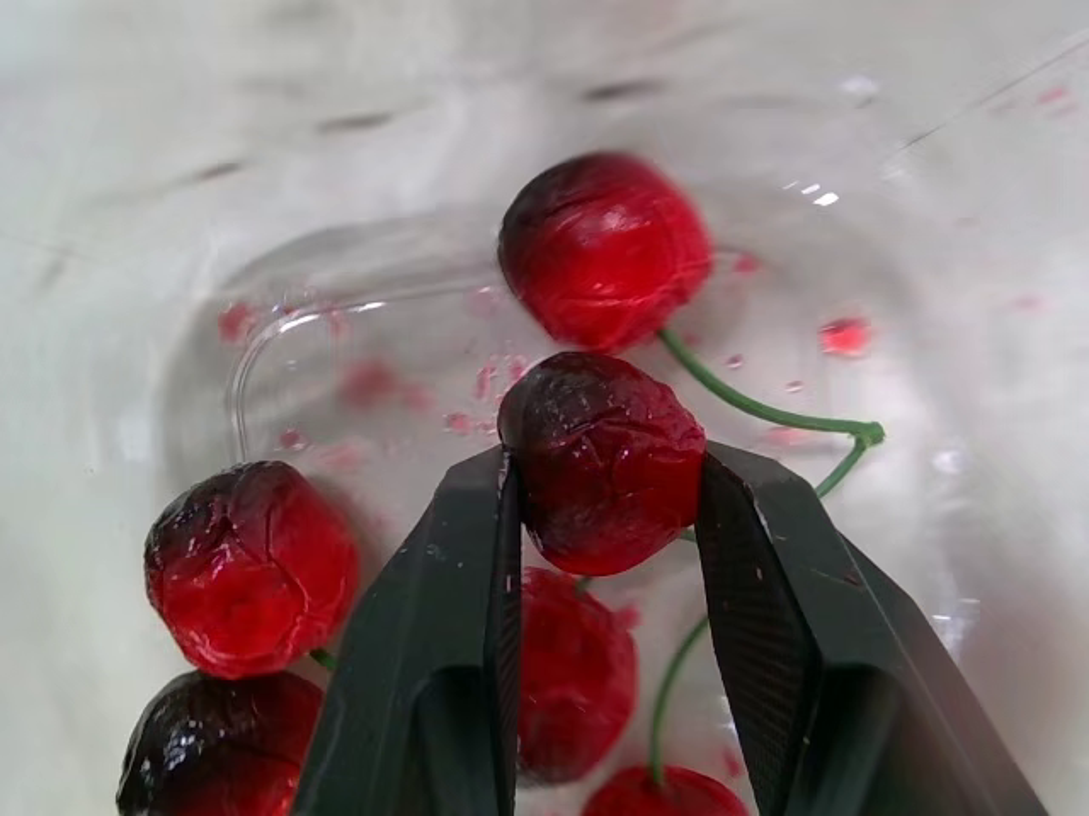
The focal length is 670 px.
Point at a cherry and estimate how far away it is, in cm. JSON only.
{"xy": [601, 461], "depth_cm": 8.5}
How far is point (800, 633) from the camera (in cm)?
6.1
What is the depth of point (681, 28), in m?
0.110
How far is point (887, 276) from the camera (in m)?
0.115
